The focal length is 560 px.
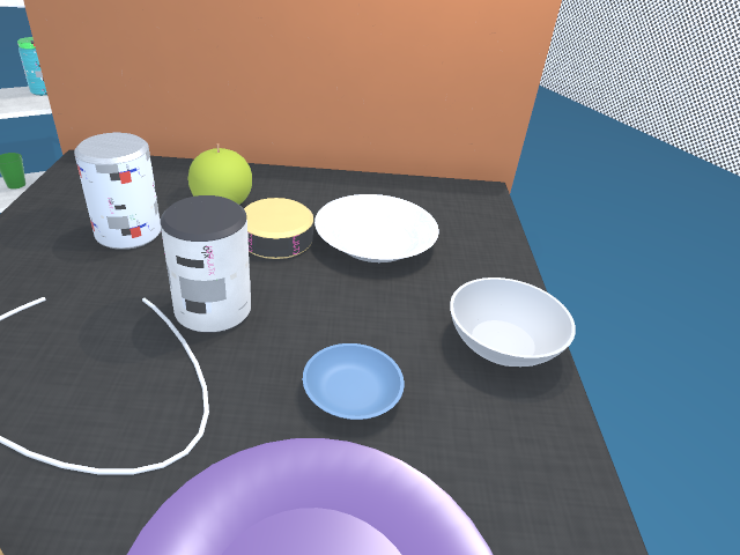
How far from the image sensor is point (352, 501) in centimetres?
39.0

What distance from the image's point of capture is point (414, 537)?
0.37 metres

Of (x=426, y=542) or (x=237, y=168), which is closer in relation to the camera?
(x=426, y=542)

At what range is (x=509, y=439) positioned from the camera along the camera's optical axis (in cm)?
45.5

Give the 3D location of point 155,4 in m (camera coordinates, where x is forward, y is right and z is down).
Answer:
(0.683, -0.268, -0.340)

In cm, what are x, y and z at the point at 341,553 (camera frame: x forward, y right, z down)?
(36.2, -1.9, 17.8)

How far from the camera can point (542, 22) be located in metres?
0.70

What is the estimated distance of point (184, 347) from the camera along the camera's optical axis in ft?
1.63

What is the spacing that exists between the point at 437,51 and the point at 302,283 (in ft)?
1.16

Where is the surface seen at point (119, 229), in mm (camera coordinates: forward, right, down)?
(592, -272, -52)

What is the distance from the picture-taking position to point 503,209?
0.76 metres

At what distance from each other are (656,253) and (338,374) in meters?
1.89

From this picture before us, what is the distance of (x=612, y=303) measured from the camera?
180.3cm

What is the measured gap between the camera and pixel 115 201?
572mm

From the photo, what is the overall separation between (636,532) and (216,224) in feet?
1.27

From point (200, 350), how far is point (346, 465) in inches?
7.03

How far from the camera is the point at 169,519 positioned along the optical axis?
35.7 centimetres

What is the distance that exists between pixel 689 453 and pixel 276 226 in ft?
3.99

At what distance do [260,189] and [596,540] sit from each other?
1.813 ft
